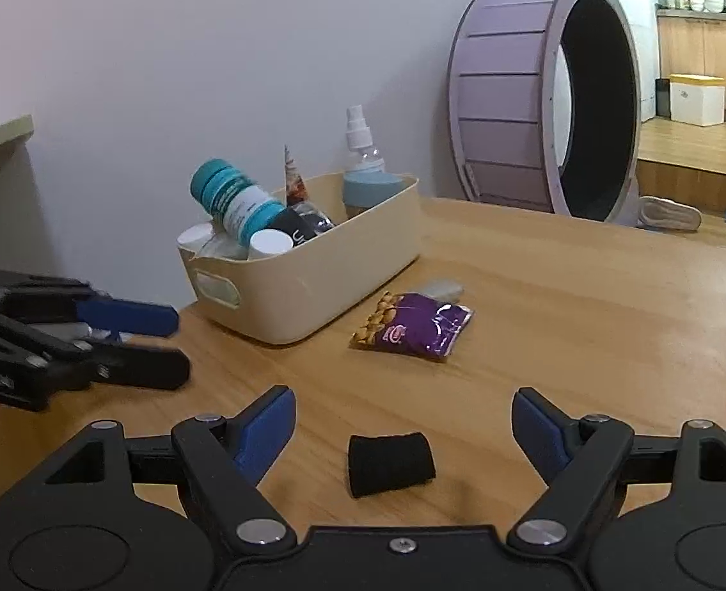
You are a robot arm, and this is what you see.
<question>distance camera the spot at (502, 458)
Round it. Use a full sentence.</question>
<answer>The spot at (502, 458) is at a depth of 22 cm.</answer>
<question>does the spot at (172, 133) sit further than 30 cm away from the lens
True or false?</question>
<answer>True.</answer>
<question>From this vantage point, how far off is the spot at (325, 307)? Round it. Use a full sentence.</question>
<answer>The range from the camera to the spot at (325, 307) is 35 cm.</answer>
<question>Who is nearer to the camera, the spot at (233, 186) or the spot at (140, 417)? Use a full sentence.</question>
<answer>Of the spot at (233, 186) and the spot at (140, 417), the shallower in depth is the spot at (140, 417).</answer>
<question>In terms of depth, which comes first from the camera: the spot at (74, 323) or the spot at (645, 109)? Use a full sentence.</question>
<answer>Measured from the camera, the closer of the spot at (74, 323) and the spot at (645, 109) is the spot at (74, 323).</answer>
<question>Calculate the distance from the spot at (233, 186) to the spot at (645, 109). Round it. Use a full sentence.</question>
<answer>The distance from the spot at (233, 186) to the spot at (645, 109) is 301 cm.</answer>
